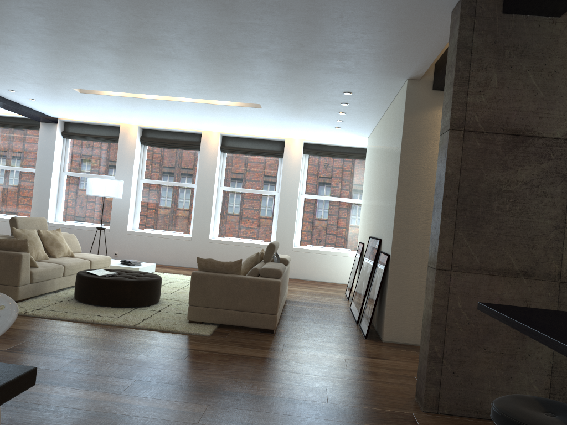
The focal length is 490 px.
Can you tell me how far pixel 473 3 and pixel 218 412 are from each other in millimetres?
3331

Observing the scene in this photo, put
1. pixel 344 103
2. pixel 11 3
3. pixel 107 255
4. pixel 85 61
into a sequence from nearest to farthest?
pixel 11 3 < pixel 85 61 < pixel 344 103 < pixel 107 255

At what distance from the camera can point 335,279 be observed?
1055 cm

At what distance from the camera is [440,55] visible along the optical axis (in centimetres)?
556

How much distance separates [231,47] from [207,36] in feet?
1.05

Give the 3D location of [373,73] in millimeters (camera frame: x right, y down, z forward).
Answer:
(1008, -1560, 5500)

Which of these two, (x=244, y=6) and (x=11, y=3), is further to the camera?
(x=11, y=3)

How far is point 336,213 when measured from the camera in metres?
10.9

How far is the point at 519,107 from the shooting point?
350cm

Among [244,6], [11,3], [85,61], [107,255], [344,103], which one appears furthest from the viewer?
[107,255]

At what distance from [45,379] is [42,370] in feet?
0.68

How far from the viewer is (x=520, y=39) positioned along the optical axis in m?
3.51

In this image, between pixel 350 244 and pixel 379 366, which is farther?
pixel 350 244

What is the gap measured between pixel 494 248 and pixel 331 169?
7595 mm

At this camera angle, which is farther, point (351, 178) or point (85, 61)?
point (351, 178)

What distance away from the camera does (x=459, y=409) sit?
348 centimetres

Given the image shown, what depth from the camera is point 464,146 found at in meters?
3.52

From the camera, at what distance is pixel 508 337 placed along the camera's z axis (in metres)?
3.47

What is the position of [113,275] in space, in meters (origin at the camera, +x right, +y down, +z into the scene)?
(-2.14, 0.80, 6.17)

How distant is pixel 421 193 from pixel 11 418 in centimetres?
438

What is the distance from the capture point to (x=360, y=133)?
9.16m

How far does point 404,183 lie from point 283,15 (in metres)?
2.38

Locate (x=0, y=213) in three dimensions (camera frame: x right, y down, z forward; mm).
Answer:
(-6544, 19, 11368)
